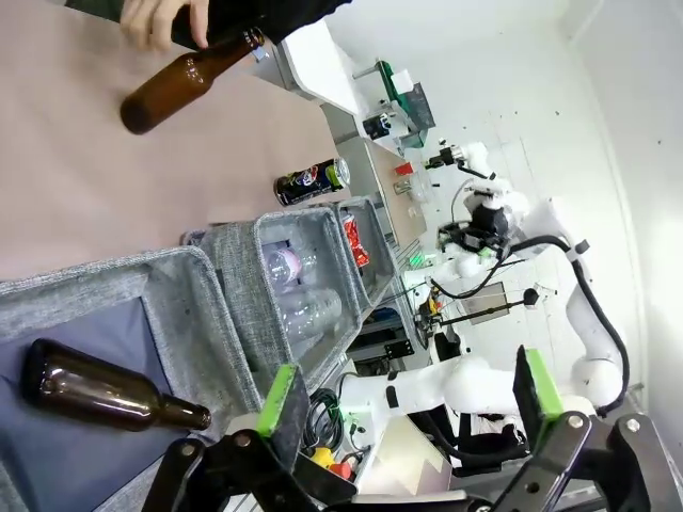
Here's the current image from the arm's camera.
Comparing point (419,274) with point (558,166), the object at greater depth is point (558,166).
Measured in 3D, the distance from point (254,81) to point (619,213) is 3.27 m.
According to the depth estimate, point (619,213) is 2.73 m from the camera.
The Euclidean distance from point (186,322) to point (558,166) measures 3.30 m.
